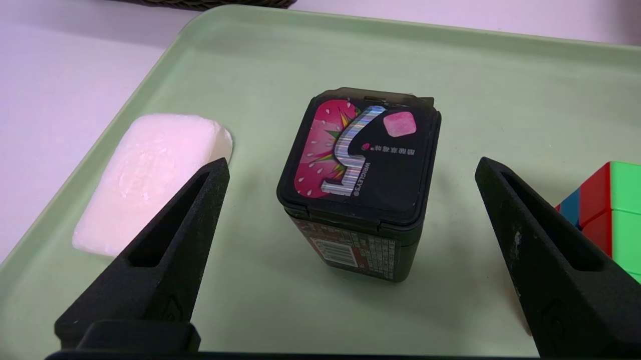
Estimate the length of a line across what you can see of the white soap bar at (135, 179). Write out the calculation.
True size ≈ 8.9 cm
Endpoints: (74, 231), (208, 119)
Apparent size = √((208 − 74)² + (231 − 119)²) = 175 px
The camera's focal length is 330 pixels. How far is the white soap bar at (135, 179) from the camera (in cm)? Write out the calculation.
Distance from the camera = focal length × true size ÷ apparent size = 330 × 8.9 ÷ 175 = 16.8 cm
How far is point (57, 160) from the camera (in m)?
0.230
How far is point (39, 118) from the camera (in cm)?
25.4
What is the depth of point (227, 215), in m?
0.185
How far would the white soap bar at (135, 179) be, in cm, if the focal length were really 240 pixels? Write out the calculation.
Distance from the camera = focal length × true size ÷ apparent size = 240 × 8.9 ÷ 175 = 12.2 cm
